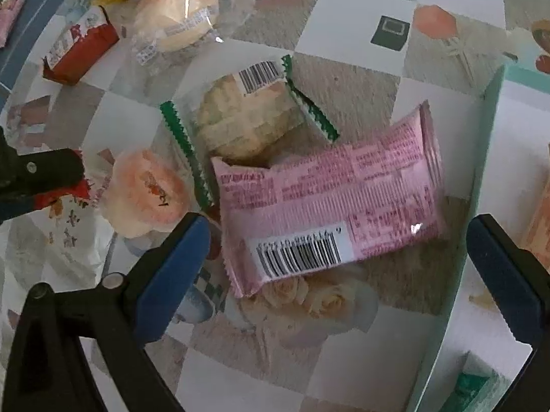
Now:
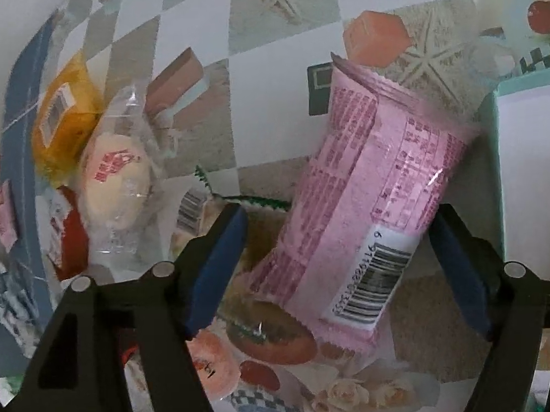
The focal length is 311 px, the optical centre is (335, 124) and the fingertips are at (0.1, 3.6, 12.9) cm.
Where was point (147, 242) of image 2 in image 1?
[168, 76]
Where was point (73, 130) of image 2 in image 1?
out of view
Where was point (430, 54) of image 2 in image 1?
[466, 47]
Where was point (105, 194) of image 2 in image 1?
[182, 5]
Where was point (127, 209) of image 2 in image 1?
[186, 31]
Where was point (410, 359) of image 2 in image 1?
[365, 265]
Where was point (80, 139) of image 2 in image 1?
out of view
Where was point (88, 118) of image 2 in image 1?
out of view
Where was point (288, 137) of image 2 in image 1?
[346, 49]
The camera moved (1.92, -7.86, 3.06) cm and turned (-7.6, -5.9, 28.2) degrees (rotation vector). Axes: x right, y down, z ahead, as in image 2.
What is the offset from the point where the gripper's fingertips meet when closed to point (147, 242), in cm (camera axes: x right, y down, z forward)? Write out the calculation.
In image 1: (168, 76)
Lens distortion: too large to triangulate
Depth by eye ≈ 16.4 cm
Right of the camera ≈ -12.2 cm
Down from the camera ≈ 7.7 cm
Offset = (right, down, depth) - fingertips = (-12.2, 7.7, 16.4) - (0.1, 3.6, 12.9) = (-12.3, 4.1, 3.5) cm
Would the fingertips close on that exact spot? no
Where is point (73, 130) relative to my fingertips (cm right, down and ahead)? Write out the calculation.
In image 1: out of view, so can't triangulate
Depth by eye ≈ 17.7 cm
Right of the camera ≈ -20.3 cm
Down from the camera ≈ 0.5 cm
Offset = (right, down, depth) - fingertips = (-20.3, 0.5, 17.7) - (0.1, 3.6, 12.9) = (-20.4, -3.1, 4.8) cm
Would the fingertips close on that exact spot? no
